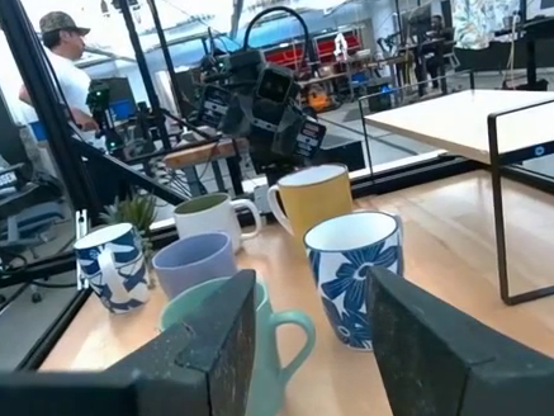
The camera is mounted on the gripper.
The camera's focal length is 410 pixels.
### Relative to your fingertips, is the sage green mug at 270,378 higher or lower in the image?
Lower

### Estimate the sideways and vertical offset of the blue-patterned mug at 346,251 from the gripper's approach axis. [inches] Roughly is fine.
Right by 2in / down by 3in

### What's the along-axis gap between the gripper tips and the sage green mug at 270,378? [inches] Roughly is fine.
6in

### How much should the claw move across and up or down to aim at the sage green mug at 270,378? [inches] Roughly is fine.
Left by 0in / down by 7in

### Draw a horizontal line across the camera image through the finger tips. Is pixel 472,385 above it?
No

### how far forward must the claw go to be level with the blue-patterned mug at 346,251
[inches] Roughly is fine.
8in

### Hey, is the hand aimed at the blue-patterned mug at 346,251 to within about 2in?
No

